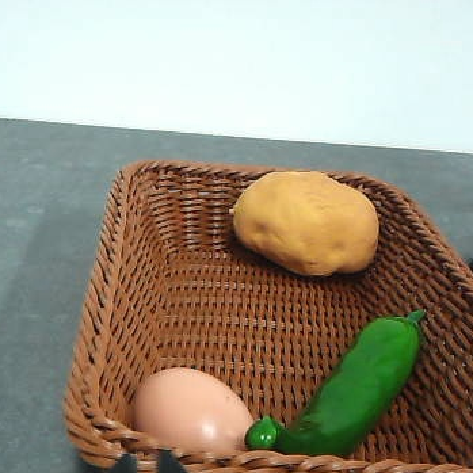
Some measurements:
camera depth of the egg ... 9.9 inches
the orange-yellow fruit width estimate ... 2.5 inches
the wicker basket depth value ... 16.0 inches
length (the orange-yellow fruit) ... 3.7 inches
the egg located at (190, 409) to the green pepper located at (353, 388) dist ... 3.2 inches
